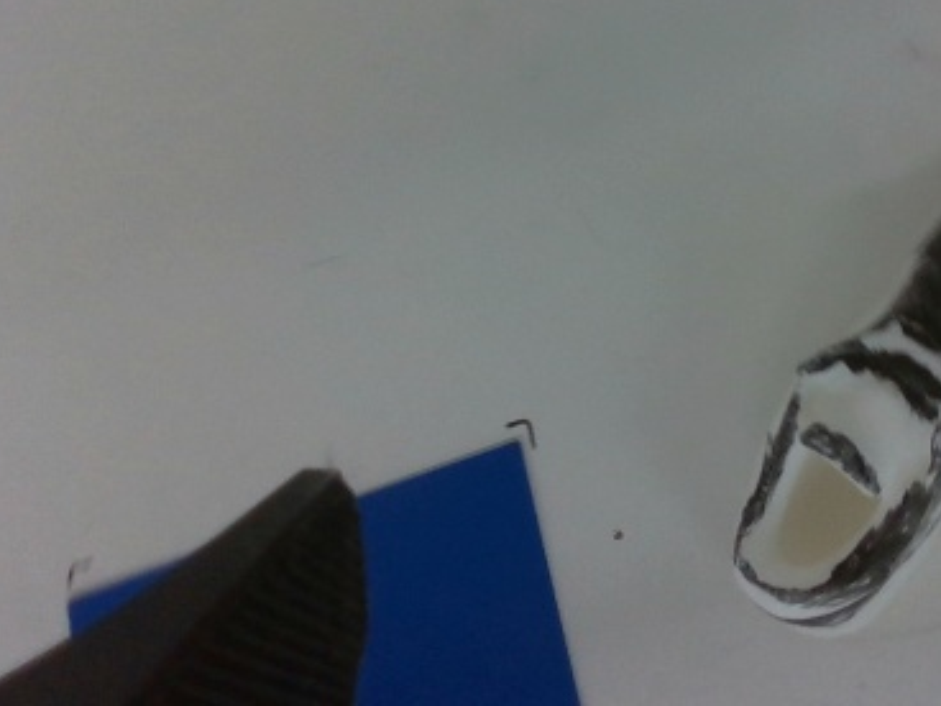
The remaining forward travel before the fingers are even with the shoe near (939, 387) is 0.162 meters.
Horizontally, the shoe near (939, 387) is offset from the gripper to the right.
